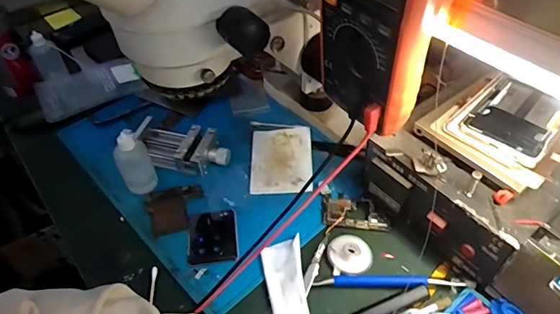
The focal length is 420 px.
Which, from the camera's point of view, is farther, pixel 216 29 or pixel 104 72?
pixel 104 72

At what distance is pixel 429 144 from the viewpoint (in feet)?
1.369

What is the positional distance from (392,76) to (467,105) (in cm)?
15.3

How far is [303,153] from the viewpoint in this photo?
52.3 cm

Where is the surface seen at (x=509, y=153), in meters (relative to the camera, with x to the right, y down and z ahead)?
(0.201, -0.003, 0.365)

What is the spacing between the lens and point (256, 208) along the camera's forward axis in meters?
0.472

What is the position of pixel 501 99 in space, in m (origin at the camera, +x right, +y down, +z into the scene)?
(0.215, -0.056, 0.407)

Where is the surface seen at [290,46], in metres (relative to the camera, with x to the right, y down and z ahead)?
(0.010, -0.113, 0.430)

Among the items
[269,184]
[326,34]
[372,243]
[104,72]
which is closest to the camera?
[326,34]

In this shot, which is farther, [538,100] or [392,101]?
[538,100]

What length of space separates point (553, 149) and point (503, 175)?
0.190 ft

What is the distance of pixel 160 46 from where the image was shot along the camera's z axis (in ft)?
1.114

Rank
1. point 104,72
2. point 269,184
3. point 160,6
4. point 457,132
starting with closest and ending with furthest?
1. point 160,6
2. point 457,132
3. point 269,184
4. point 104,72

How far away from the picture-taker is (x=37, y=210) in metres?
1.078

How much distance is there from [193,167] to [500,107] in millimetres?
335

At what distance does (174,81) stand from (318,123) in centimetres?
22.7

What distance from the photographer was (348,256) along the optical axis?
1.388 feet

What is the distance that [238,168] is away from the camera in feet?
1.673

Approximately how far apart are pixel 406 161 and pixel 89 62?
497 millimetres

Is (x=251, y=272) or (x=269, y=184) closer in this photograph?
(x=251, y=272)

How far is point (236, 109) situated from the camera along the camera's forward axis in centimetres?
58.0

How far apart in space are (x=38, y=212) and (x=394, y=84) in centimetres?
106.7

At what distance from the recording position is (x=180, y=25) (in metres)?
0.319
